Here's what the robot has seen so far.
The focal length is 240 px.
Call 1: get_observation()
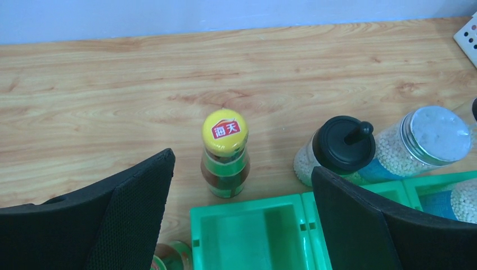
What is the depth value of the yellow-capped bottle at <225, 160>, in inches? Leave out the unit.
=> 7.4
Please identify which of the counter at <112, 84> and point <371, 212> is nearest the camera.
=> point <371, 212>
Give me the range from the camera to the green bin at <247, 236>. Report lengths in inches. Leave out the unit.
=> 12.5
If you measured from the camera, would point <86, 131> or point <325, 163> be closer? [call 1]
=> point <325, 163>
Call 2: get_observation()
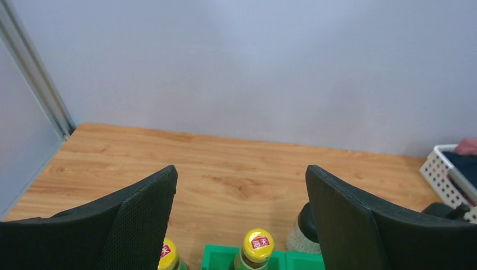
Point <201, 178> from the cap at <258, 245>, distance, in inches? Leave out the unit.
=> 12.0
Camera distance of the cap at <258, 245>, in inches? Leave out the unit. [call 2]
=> 9.9
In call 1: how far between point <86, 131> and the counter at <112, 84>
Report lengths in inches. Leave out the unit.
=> 3.3
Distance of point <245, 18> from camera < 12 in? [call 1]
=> No.
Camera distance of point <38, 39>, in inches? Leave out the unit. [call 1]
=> 15.9
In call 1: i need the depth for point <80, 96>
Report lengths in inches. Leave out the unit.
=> 14.9
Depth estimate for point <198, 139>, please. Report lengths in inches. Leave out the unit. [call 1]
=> 14.3
